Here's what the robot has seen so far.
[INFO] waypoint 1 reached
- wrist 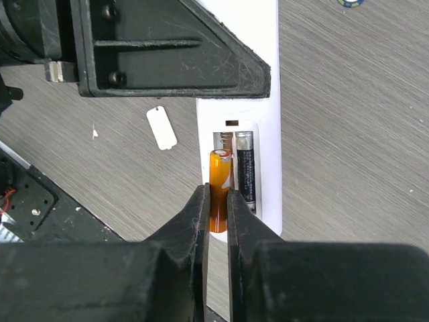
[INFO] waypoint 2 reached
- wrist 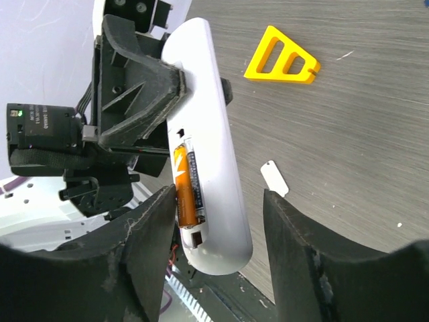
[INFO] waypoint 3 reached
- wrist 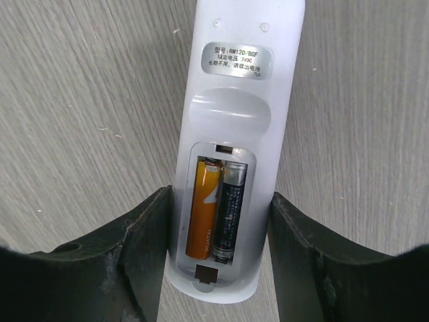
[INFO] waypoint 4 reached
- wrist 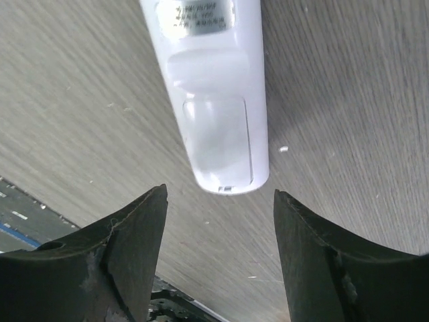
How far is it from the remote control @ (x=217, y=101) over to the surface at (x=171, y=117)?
I get 1.7 in.
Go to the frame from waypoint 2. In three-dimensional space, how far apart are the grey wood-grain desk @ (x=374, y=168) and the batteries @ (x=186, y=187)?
Best guess: 12.0 in.
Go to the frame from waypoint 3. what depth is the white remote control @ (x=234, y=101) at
Its depth is about 4.4 in.
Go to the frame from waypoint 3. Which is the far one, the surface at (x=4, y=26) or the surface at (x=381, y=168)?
The more distant is the surface at (x=381, y=168).
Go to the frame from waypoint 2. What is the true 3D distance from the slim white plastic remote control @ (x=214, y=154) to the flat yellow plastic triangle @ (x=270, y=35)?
Estimated: 16.3 in.
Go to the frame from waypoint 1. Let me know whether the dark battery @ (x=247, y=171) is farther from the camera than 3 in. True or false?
True.
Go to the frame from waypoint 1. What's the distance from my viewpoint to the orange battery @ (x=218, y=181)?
Roughly 5.4 in from the viewpoint.
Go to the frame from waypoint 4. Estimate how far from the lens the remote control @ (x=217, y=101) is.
That's 4.9 in.
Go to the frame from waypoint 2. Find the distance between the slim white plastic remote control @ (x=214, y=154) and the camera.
About 5.5 in.
